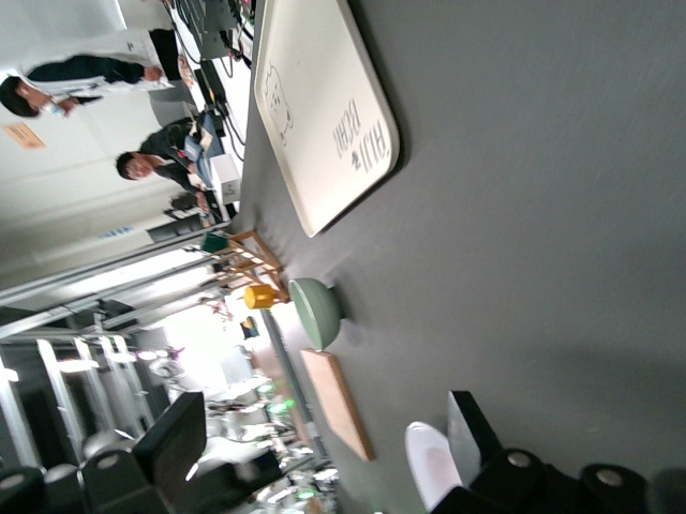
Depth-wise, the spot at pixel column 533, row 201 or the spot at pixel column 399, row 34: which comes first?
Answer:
the spot at pixel column 533, row 201
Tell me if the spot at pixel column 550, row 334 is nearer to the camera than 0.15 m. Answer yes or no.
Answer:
no
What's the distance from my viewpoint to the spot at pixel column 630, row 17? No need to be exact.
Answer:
0.17 m
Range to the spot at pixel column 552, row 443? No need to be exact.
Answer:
0.30 m
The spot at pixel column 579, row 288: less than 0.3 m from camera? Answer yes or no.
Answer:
yes
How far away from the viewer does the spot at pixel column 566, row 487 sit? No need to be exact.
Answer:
0.10 m
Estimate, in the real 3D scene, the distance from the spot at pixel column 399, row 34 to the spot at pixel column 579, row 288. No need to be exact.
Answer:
0.22 m
